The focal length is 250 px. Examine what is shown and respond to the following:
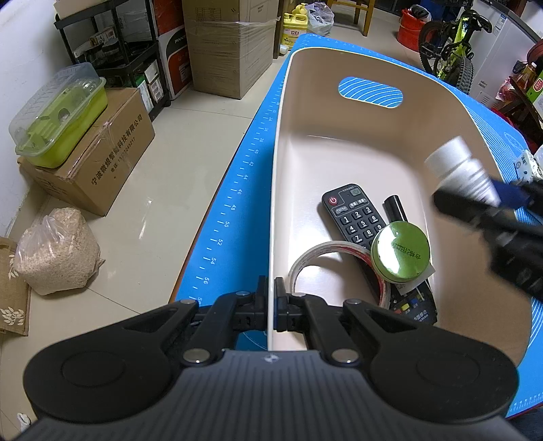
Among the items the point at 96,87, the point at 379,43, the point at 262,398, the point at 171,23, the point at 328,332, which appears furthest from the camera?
the point at 379,43

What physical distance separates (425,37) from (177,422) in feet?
6.545

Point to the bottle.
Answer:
(458, 170)

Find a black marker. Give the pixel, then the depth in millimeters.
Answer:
[395, 207], 254 millimeters

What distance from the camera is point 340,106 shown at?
269 mm

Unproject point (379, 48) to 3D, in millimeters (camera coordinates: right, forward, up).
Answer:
(775, 1420, 1286)

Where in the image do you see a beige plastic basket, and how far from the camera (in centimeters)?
[339, 142], 30.2 centimeters

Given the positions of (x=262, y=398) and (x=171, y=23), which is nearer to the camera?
(x=262, y=398)

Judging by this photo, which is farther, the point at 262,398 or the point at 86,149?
the point at 86,149

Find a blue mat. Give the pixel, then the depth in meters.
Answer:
[238, 190], 0.266 meters

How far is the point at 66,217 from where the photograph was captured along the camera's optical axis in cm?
55.7

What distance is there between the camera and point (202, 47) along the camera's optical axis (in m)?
0.795

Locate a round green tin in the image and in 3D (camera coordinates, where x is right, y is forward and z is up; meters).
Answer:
[400, 251], at (0.098, 0.178, -0.022)

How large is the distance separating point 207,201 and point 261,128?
0.516 m

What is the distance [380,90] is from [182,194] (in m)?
0.650

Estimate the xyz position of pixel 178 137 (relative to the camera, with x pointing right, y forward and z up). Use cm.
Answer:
(-36.8, 88.6, 32.9)

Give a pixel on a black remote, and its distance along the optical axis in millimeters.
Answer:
(353, 214), 239 millimeters

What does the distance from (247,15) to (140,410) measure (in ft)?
3.305

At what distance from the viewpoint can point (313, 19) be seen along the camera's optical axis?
1.257 metres

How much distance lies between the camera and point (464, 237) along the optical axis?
0.204 m

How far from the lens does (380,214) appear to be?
0.866 ft

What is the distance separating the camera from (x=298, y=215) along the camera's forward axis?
0.835 feet

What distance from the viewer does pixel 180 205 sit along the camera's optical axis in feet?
2.505
